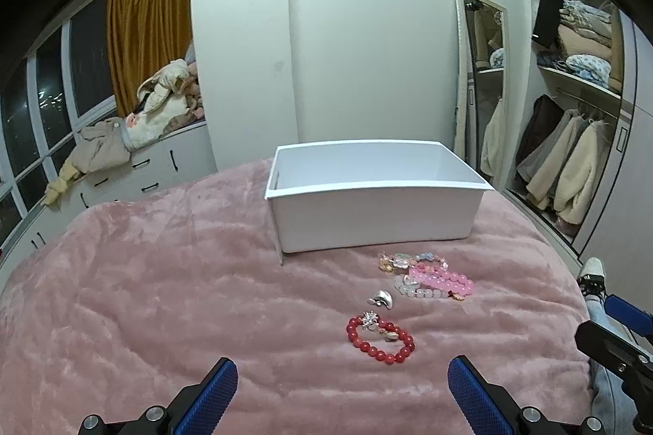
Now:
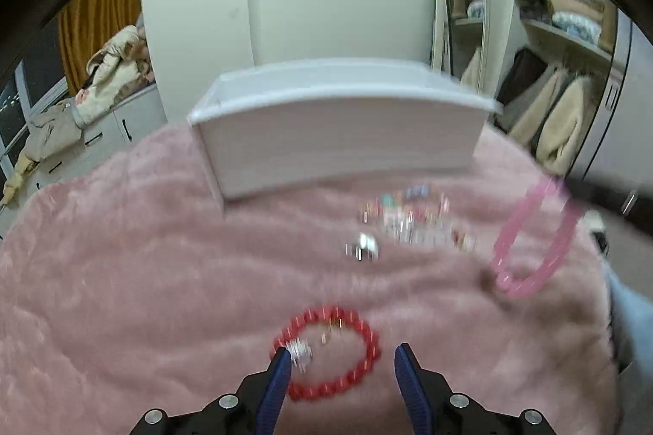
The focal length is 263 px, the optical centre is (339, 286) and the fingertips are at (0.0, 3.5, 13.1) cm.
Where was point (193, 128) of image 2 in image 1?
[266, 200]
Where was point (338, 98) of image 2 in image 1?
[370, 190]
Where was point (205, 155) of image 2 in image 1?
[272, 220]
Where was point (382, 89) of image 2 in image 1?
[402, 184]
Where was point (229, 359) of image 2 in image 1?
[285, 366]
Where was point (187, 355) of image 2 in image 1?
[254, 361]
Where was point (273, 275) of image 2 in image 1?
[319, 313]
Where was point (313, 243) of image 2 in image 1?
[347, 294]
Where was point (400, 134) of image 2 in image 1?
[414, 213]
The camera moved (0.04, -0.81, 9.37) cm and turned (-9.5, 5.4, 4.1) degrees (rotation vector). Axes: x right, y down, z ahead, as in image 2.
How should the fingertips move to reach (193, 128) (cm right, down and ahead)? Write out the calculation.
Match in image 1: (266, 200)
Lens distortion: too large to triangulate
Depth by eye ≈ 15.0 cm
Right of the camera ≈ -11.2 cm
Down from the camera ≈ -12.0 cm
From the fingertips = (right, down, depth) - fingertips = (-11.2, -12.0, 15.0) - (0.0, 3.5, 13.1) = (-11.2, -15.5, 1.9) cm
Would closing now pinch that exact spot? no
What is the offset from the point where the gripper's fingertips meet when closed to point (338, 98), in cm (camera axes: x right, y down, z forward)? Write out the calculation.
Match in image 1: (370, 190)
Lens distortion: too large to triangulate
Depth by eye ≈ 16.8 cm
Right of the camera ≈ -0.1 cm
Down from the camera ≈ -14.8 cm
From the fingertips = (right, down, depth) - fingertips = (-0.1, -14.8, 16.8) - (0.0, 3.5, 13.1) = (-0.1, -18.3, 3.7) cm
Would closing now pinch that exact spot? no
